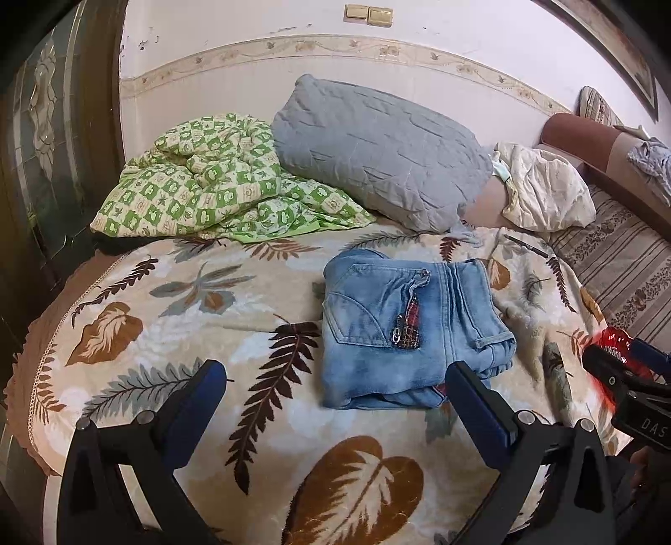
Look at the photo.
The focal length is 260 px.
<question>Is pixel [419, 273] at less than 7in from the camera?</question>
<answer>nope</answer>
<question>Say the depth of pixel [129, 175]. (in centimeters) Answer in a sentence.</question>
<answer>The distance between the lens and pixel [129, 175] is 52.0cm.</answer>
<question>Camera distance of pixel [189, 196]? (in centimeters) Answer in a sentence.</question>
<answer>Pixel [189, 196] lies at roughly 48.6cm from the camera.</answer>
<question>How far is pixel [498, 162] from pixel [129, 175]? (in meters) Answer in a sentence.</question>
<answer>distance from pixel [498, 162] to pixel [129, 175] is roughly 1.150m</answer>
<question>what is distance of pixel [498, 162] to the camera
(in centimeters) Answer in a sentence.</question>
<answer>Pixel [498, 162] appears at a camera distance of 65.1cm.</answer>
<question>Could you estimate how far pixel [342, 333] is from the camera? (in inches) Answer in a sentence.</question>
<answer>From where the picture was taken, pixel [342, 333] is about 10.4in away.</answer>
